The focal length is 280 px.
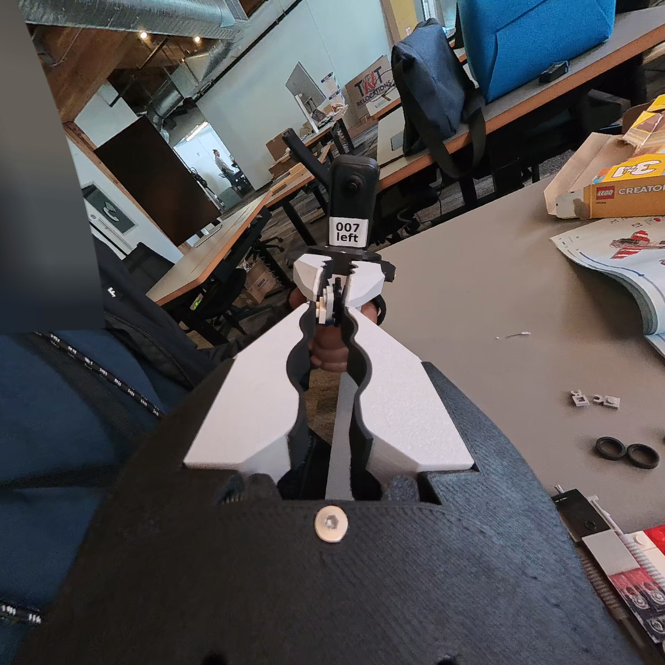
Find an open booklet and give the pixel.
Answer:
[619, 266]

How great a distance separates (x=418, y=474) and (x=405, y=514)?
0.52 inches

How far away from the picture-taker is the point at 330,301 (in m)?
0.140

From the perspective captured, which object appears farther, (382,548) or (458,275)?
(458,275)

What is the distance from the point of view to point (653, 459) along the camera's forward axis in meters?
0.179

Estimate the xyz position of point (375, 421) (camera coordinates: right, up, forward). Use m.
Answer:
(0.012, -0.024, 0.075)

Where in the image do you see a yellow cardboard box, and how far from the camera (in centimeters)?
(626,194), 29.9 centimeters

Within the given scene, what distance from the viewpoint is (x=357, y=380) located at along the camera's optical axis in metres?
0.109

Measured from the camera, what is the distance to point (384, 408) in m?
0.078

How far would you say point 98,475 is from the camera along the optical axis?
0.630ft

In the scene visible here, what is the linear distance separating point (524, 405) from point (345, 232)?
0.229 m

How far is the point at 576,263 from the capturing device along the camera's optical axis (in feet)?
0.988

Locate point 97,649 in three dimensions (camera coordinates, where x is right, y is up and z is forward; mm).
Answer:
(-31, -42, 37)

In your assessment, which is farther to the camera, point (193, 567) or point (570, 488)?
point (570, 488)

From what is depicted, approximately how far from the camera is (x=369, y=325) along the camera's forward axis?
11.6 centimetres

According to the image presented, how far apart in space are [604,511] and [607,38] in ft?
3.714

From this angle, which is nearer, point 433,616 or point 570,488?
point 433,616

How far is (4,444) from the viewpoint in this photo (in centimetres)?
16.1

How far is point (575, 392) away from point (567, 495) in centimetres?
8.8
